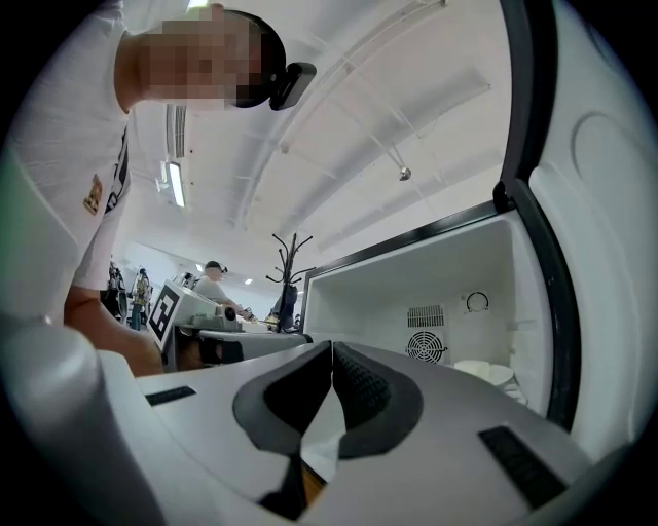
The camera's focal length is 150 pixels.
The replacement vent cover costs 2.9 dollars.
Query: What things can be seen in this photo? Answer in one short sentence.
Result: There are black gripper fingers, an open white compartment with a round vent, a coat rack, and people in white shirts.
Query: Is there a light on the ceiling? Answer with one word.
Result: Yes
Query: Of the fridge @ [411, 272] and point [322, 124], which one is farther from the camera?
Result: Point [322, 124]
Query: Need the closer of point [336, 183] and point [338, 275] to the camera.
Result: Point [338, 275]
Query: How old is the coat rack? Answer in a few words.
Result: Can't tell from the photo.
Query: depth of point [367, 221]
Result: 14.8 feet
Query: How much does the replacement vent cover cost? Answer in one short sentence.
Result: The replacement vent cover costs 2.9 dollars.
